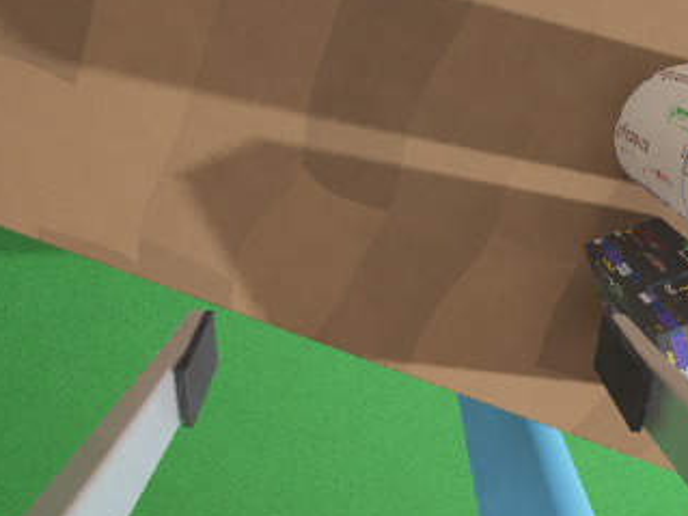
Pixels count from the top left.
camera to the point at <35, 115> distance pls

That's 0.306 metres.

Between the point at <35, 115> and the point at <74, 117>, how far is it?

Somewhere around 0.020 metres.

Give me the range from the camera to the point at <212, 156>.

About 0.310 metres from the camera.

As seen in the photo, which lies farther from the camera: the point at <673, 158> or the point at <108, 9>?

The point at <108, 9>, I'd say.

